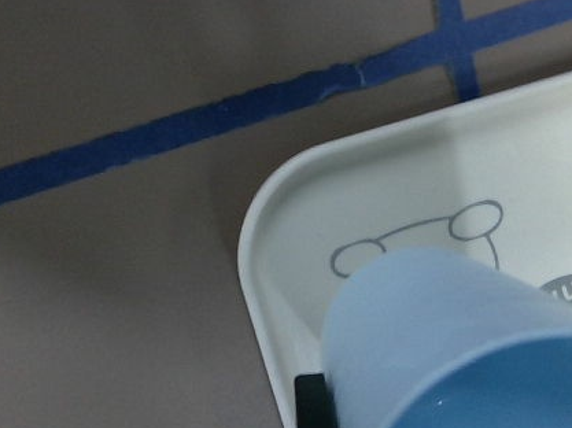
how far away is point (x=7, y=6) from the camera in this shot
That's 17.0 centimetres.

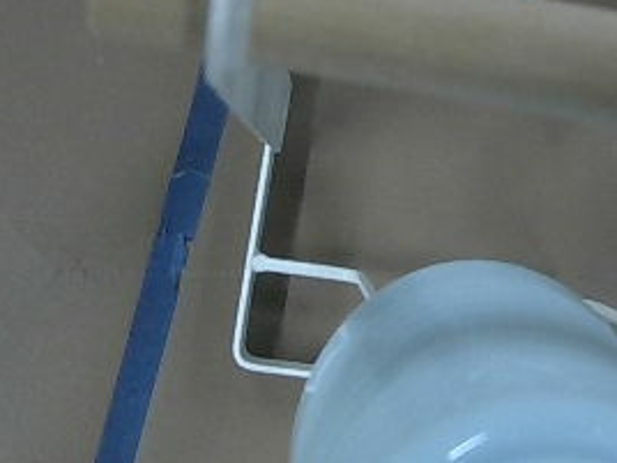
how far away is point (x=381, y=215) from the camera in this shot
That's 28.9 centimetres.

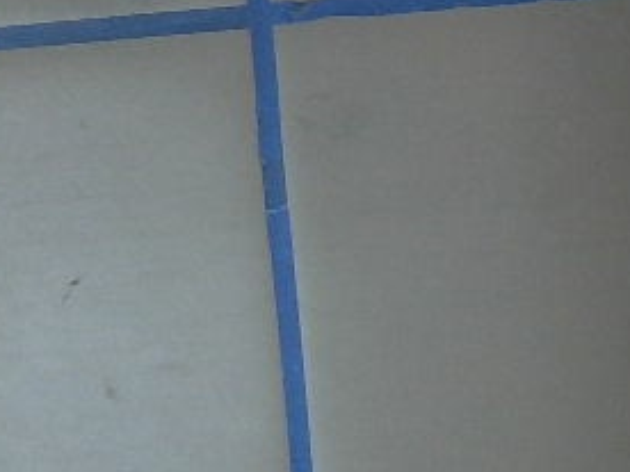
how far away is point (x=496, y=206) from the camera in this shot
That's 45.7 centimetres.

